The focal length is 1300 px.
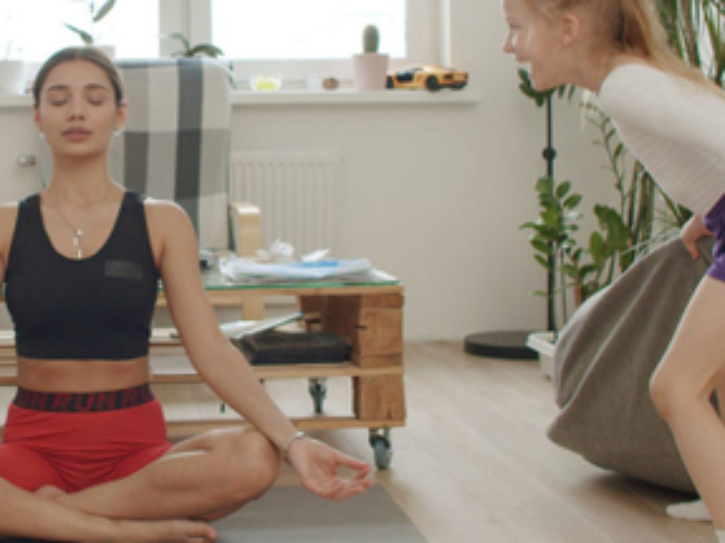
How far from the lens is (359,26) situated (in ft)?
16.1

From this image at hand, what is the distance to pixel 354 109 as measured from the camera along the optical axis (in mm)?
4717

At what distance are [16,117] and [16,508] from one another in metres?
2.70

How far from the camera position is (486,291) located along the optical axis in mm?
4857

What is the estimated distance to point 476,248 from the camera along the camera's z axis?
4.84 meters

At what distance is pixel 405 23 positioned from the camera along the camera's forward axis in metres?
4.94

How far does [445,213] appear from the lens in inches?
189

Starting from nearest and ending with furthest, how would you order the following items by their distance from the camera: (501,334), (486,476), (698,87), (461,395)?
(698,87) < (486,476) < (461,395) < (501,334)

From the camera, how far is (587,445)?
2.69 metres

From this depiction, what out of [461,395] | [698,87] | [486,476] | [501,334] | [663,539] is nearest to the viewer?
[698,87]

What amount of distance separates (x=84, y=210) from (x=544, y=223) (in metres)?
2.43

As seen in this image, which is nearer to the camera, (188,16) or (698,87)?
(698,87)

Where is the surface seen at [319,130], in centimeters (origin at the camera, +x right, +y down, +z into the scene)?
(-16, -51, 469)

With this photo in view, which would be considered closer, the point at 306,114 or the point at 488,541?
the point at 488,541

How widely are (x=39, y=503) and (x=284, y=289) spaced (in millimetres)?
873

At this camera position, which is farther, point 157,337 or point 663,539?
point 157,337

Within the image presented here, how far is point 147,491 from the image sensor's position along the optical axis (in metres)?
2.08

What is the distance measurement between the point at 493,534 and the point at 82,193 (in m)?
0.94

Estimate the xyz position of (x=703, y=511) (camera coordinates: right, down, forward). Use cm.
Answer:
(61, 44, 251)

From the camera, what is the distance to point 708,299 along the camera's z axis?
2091mm

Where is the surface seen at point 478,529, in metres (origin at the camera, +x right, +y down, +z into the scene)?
(0.20, 0.46, 2.41)

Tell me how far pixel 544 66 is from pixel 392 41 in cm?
290

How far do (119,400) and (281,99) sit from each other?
8.47ft
